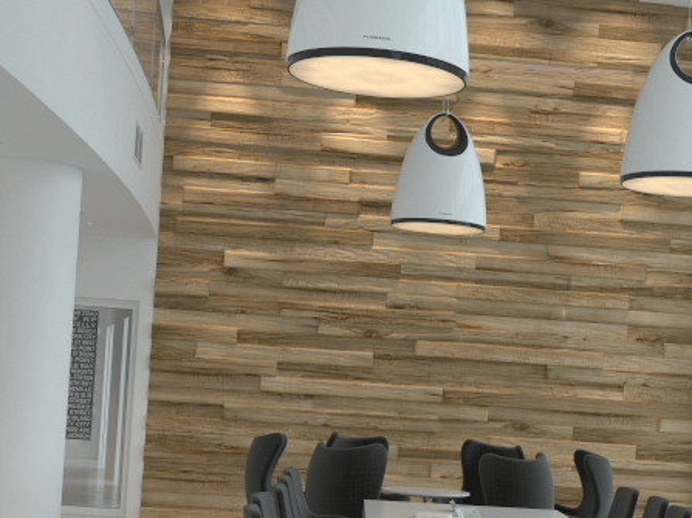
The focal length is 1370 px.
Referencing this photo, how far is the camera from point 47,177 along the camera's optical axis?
34.2 ft

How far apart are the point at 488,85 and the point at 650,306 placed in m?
3.08

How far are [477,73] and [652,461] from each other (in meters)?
4.78

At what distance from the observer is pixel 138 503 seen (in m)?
15.3

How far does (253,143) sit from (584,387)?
180 inches

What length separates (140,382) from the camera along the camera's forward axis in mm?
15433

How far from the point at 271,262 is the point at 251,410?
5.43ft

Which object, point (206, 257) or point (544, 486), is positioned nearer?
point (544, 486)

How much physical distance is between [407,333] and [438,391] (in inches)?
29.1

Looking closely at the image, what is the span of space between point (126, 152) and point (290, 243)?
432 cm

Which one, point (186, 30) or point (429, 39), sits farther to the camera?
point (186, 30)

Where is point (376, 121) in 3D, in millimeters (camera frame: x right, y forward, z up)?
(359, 15570, 1520)

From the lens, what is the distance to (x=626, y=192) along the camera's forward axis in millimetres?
15365

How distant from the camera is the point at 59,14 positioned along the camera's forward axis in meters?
8.54

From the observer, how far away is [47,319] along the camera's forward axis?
10354 millimetres

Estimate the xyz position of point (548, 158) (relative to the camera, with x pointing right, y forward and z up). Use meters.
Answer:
(2.28, 15.47, 1.13)

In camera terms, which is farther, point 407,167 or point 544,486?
point 407,167

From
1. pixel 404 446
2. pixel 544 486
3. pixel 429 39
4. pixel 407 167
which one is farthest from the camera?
pixel 404 446

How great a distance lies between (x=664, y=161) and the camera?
346 inches

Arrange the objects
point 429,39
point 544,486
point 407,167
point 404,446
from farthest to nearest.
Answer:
point 404,446 > point 407,167 > point 544,486 > point 429,39

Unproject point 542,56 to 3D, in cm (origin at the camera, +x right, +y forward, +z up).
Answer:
(221, 1553, 227)

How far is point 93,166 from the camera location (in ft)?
34.6

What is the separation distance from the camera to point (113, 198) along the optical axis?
12.4 metres
